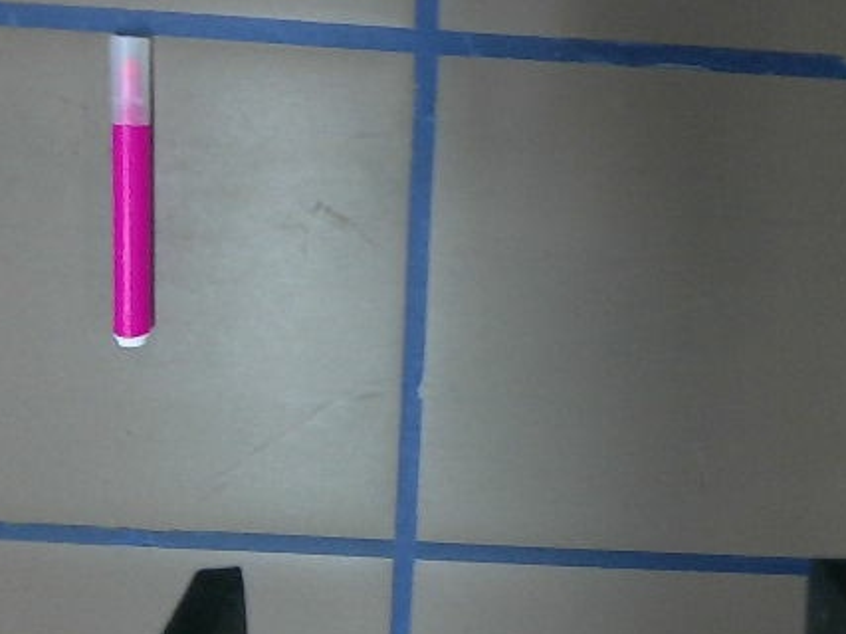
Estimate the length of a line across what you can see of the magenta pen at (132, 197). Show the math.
True size ~ 13.5 cm
Edge pixels: (130, 36), (135, 345)
Size in the image = sqrt((135 - 130)**2 + (345 - 36)**2) = 309 px
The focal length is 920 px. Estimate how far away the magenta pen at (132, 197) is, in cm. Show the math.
Distance = focal length * true size / size in the image = 920 * 13.5 / 309 = 40.2 cm
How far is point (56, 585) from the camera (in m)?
0.447
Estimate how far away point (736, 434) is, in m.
0.434
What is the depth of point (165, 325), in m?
0.415
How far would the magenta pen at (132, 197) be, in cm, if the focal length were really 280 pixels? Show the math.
Distance = focal length * true size / size in the image = 280 * 13.5 / 309 = 12.2 cm
